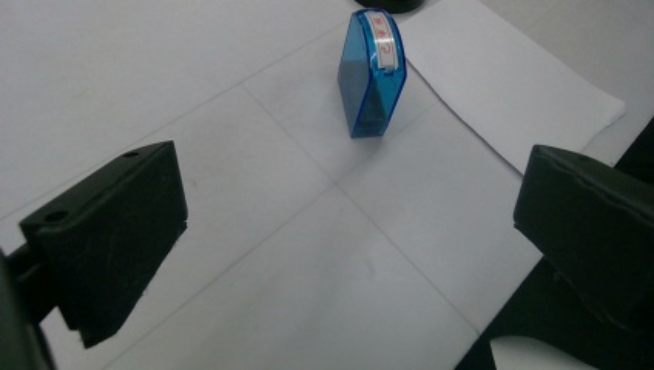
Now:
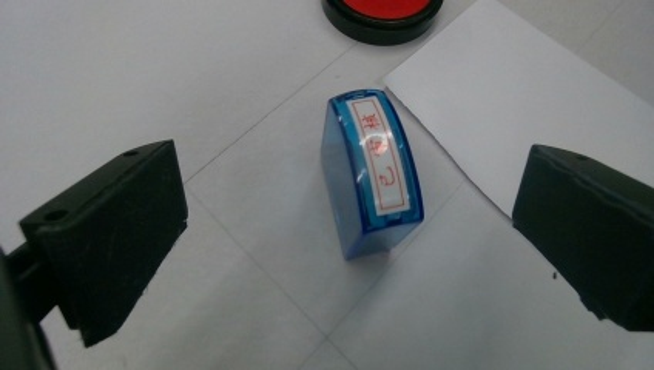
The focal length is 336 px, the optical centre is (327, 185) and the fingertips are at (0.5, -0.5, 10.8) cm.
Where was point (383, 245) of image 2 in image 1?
[378, 128]
